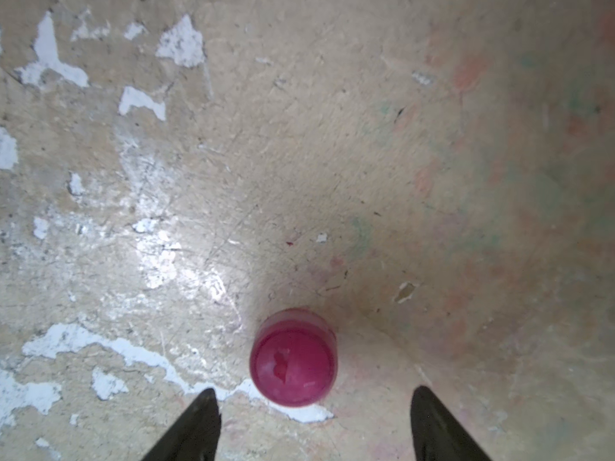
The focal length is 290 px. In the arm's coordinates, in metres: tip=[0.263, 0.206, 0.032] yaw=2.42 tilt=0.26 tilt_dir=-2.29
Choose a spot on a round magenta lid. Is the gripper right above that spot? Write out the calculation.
Round magenta lid: at (292, 359)
Spot straight below the gripper: (315, 381)
Error right in the picture ≈ -0.008 m
Error up in the picture ≈ 0.008 m
Picture right, in the arm's axes = (cos(yaw), sin(yaw)) = (cos(2.42), sin(2.42)) = (-0.751, 0.661)
Picture up, in the arm's axes = (-sin(yaw), cos(yaw)) = (-0.661, -0.751)
Move = error right × picture right + error up × picture up = -0.008 × (-0.751, 0.661) + 0.008 × (-0.661, -0.751) = (0.001, -0.011) m
Target = tip + move = (0.263, 0.206) + (0.001, -0.011) = (0.264, 0.195) m
Distance to move = √(0.001² + (-0.011)²) = 0.011 m
Lined up (within 0.02 m)? 0.011 < 0.02, so yes
